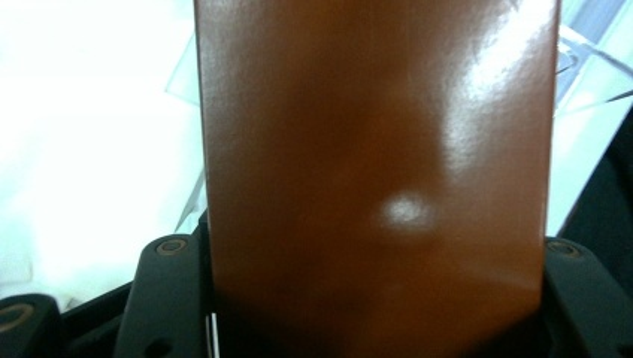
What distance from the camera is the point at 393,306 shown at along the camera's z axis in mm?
66

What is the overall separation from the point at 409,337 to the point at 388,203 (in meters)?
0.029

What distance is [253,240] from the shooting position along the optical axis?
6.6 cm

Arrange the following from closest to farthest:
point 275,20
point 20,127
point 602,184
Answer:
1. point 275,20
2. point 20,127
3. point 602,184

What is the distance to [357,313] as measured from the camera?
6.7 centimetres

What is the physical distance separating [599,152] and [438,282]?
0.763 ft

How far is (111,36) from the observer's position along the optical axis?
0.708ft

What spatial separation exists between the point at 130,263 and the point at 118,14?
171 millimetres

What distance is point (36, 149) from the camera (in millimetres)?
211

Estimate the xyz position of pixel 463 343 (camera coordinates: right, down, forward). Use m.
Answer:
(0.030, 0.034, 0.067)

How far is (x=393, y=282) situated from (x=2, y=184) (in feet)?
0.870

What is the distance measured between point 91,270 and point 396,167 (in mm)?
251

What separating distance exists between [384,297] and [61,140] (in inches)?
9.51

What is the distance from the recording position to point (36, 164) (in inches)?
8.40

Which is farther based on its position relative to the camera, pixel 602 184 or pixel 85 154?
pixel 602 184

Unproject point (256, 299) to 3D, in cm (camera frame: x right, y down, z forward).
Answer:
(-1.3, 2.5, 6.8)

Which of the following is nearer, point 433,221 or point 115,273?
point 433,221

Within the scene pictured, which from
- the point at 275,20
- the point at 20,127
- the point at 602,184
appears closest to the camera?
the point at 275,20

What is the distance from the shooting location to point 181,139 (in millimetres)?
228

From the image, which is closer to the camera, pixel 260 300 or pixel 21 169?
pixel 260 300

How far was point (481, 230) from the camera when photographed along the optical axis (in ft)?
0.205

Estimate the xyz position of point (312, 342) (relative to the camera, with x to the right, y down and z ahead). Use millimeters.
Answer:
(-1, 35, 69)

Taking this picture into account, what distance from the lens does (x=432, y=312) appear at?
0.216 feet
